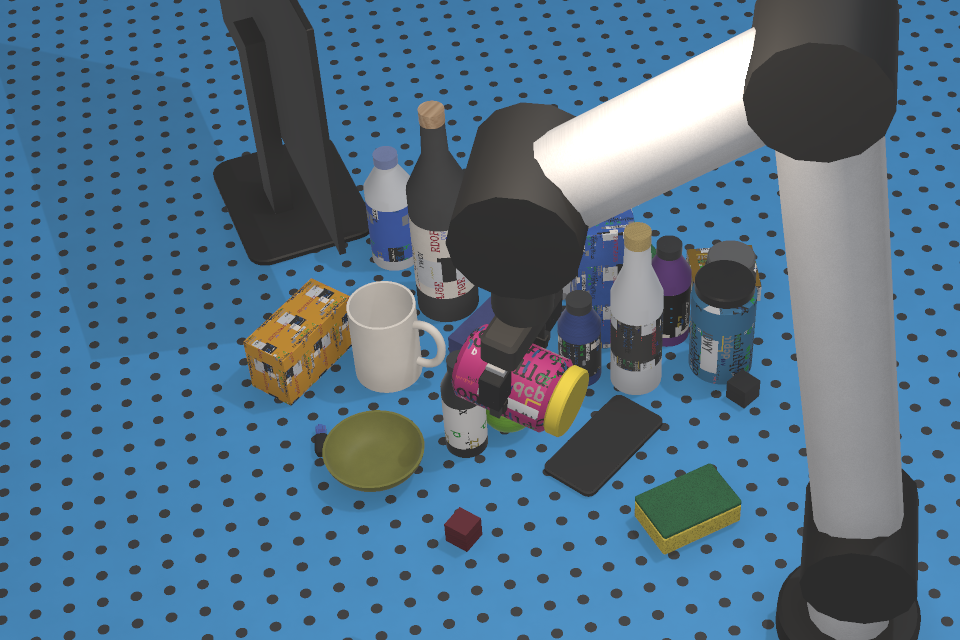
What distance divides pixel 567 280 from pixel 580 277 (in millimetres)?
621

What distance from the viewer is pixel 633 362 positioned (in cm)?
200.1

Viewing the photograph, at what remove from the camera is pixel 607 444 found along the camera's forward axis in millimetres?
1977

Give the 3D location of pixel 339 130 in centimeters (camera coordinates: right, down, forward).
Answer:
(-19.5, -26.3, 241.9)

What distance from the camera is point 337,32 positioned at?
8.477 ft

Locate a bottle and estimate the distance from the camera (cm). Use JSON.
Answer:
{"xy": [636, 317], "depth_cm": 194.9}

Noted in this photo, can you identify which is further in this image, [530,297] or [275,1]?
[275,1]

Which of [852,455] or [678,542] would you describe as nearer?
[852,455]

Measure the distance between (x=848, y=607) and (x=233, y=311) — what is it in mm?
878

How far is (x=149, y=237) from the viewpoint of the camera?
2.28m

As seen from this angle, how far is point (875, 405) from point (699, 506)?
40.2 centimetres

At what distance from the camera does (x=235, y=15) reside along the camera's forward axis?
2.28 m

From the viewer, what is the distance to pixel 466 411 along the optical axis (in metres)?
1.93

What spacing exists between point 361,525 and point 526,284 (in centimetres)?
60.5

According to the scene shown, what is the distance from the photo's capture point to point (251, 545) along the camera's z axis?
6.274ft

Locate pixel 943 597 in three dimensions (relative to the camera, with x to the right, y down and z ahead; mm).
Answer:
(483, 289, 1816)

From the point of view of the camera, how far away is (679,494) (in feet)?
6.19

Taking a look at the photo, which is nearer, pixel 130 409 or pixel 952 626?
pixel 952 626
